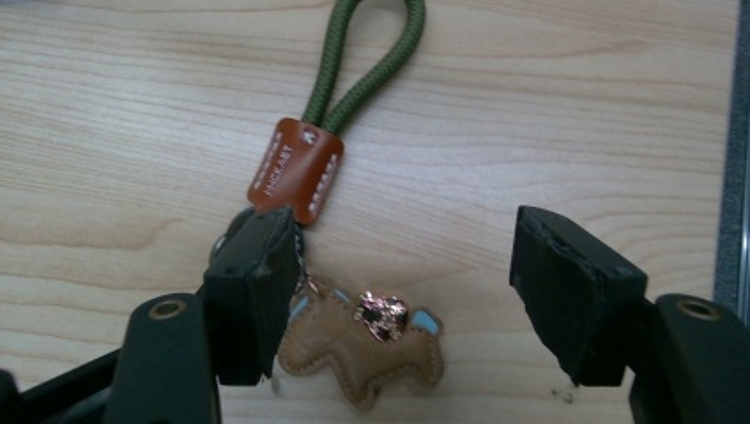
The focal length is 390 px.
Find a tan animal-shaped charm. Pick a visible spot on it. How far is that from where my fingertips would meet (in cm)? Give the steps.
Where the fingertips would meet: pixel (404, 234), depth ≈ 11.2 cm
Tan animal-shaped charm: pixel (375, 345), depth ≈ 13.0 cm
Ahead = object depth - fingertip depth = 13.0 - 11.2 = 1.8 cm
Right of the fingertips ≈ -0.8 cm
Down from the fingertips ≈ 3.9 cm
Straight-line distance = √(ahead² + right² + down²) = √(1.8² + (-0.8)² + 3.9²) = 4.4 cm
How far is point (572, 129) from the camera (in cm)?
14.3
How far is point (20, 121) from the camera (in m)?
0.141
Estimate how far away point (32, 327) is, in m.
0.135
